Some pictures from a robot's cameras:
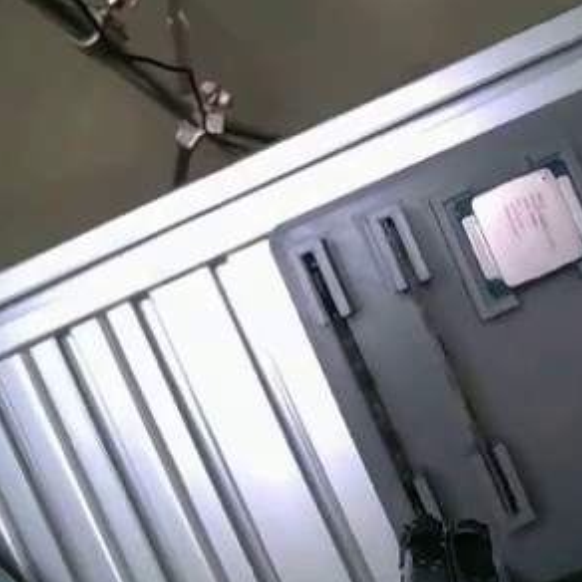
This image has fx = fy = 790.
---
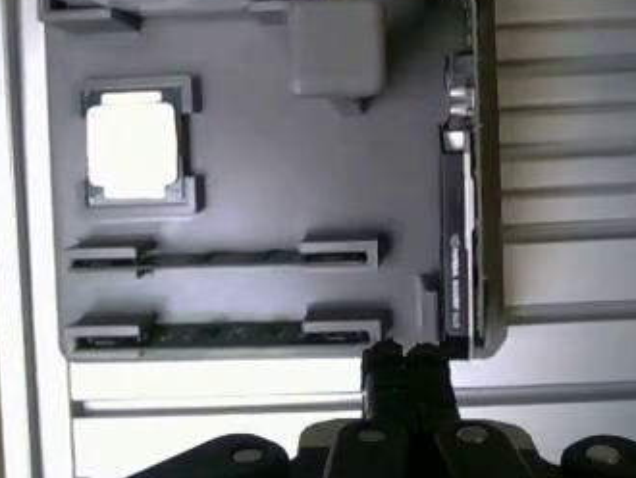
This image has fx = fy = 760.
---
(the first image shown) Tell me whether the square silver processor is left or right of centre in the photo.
right
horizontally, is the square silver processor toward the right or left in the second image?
left
